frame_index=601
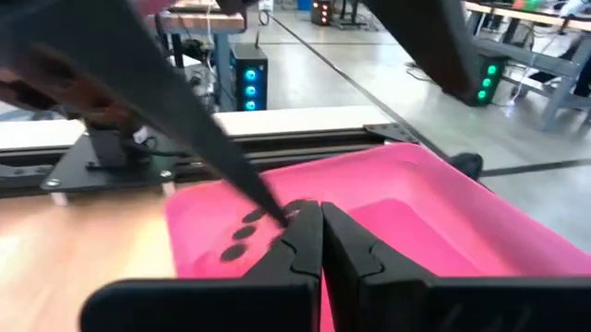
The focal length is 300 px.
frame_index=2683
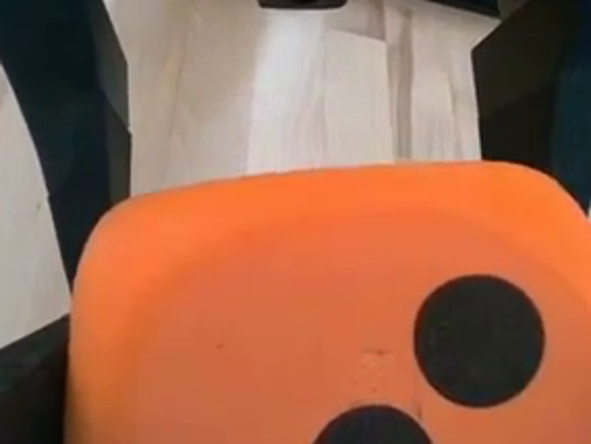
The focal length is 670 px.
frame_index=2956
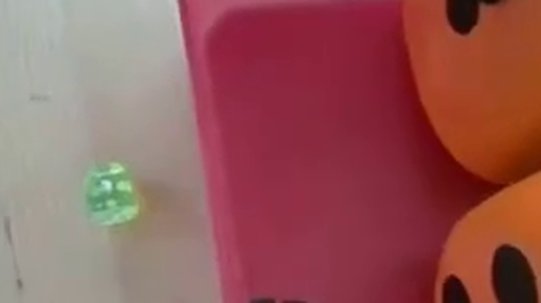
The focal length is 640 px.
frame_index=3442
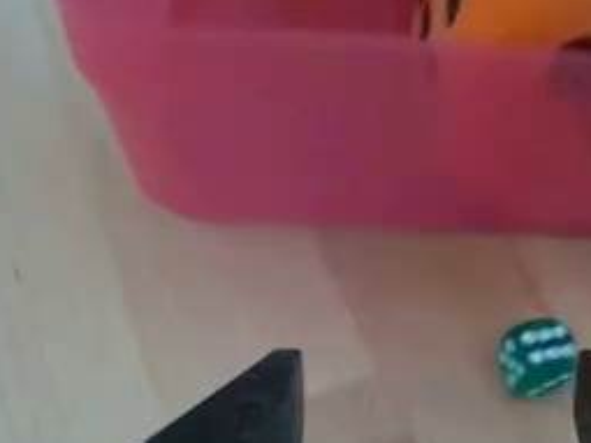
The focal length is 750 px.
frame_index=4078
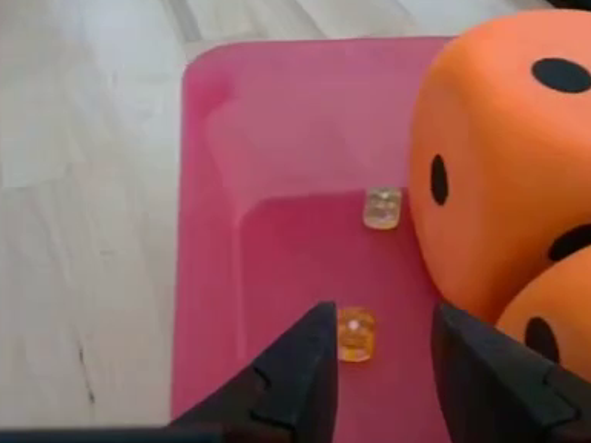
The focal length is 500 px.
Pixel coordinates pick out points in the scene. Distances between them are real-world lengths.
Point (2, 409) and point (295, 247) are 0.1 m apart.
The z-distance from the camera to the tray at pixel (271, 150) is 0.2 m.
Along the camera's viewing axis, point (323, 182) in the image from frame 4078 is 0.2 m out.
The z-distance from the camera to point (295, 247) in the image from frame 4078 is 0.2 m.
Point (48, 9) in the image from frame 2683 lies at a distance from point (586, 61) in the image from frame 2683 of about 0.1 m.
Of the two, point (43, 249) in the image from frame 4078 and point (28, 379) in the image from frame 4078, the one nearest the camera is point (28, 379) in the image from frame 4078.
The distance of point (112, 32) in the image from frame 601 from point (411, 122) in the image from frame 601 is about 2.6 m.
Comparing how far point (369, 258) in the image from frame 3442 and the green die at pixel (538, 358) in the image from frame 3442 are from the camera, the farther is point (369, 258) in the image from frame 3442.
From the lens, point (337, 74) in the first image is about 3.3 m away.
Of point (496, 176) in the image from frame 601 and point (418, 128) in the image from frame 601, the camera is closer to point (496, 176) in the image from frame 601.
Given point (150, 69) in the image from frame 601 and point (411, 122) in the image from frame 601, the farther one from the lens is point (411, 122) in the image from frame 601.
